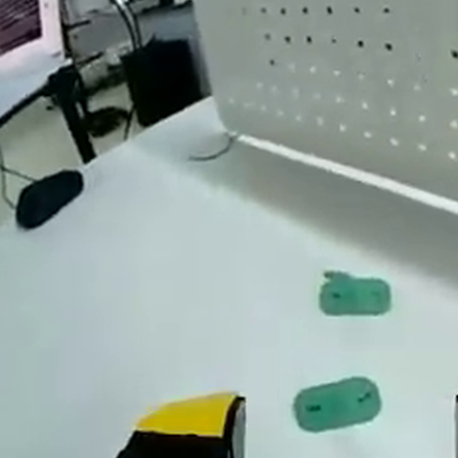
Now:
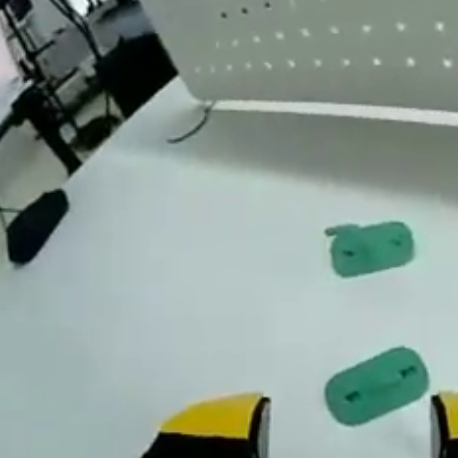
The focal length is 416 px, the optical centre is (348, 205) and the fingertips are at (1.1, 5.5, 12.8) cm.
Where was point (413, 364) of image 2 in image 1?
[369, 392]
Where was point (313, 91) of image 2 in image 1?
[332, 151]
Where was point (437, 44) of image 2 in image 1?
[448, 139]
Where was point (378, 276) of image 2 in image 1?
[355, 319]
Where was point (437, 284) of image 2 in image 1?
[406, 336]
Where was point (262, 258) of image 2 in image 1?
[258, 283]
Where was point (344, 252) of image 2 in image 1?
[333, 294]
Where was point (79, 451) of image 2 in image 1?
[49, 428]
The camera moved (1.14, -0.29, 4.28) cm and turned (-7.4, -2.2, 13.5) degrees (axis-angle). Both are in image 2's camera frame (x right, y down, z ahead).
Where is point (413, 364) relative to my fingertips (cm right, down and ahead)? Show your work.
Same point in image 1: (369, 392)
Lens distortion: too large to triangulate
Depth by eye ≈ 16.5 cm
Right of the camera ≈ 2.7 cm
Down from the camera ≈ 6.7 cm
Offset = (right, down, depth) - fingertips = (2.7, 6.7, 16.5) - (1.1, 5.5, 12.8) = (1.6, 1.2, 3.7) cm
Is that point where the fingertips would close? no
